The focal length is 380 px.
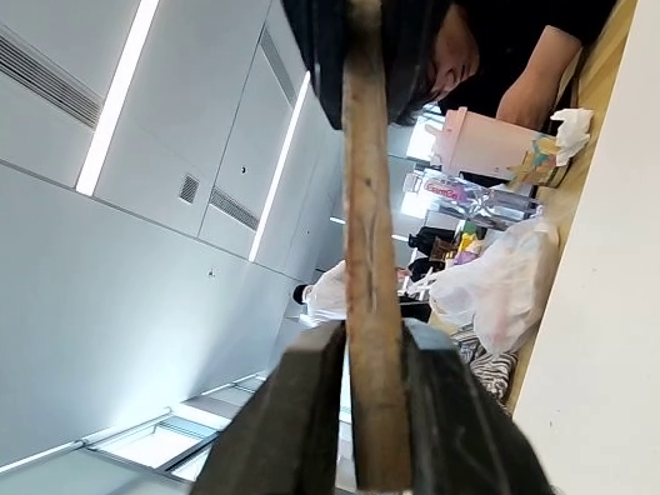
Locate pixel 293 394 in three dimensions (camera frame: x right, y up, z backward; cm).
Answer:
(-0.6, -2.6, -6.5)

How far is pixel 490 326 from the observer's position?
49.2 centimetres

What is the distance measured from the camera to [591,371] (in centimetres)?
26.7

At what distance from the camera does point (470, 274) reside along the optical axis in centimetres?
51.2

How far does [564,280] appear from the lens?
0.37 metres

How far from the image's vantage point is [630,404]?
0.701ft

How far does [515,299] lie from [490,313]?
0.04 m

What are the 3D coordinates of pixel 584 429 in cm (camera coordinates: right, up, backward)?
(18.6, -13.3, -25.0)

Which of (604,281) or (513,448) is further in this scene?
(604,281)

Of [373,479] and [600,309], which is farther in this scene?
[600,309]

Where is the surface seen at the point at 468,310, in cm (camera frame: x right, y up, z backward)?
(20.4, -9.3, -53.7)

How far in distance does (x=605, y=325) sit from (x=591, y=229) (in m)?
0.12

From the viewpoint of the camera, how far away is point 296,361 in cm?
7.4

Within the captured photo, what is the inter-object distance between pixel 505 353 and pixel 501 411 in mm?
504

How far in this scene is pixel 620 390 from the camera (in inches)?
8.98

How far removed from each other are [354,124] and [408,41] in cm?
3.1

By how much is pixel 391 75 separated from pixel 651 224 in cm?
26.0

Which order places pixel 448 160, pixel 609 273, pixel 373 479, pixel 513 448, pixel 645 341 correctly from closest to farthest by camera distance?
pixel 513 448, pixel 373 479, pixel 645 341, pixel 609 273, pixel 448 160

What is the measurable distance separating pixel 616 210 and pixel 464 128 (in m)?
0.33

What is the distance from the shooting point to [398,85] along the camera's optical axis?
0.12 meters

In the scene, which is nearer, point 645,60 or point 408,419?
point 408,419

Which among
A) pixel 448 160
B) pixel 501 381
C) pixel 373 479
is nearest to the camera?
pixel 373 479

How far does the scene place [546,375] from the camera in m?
0.34
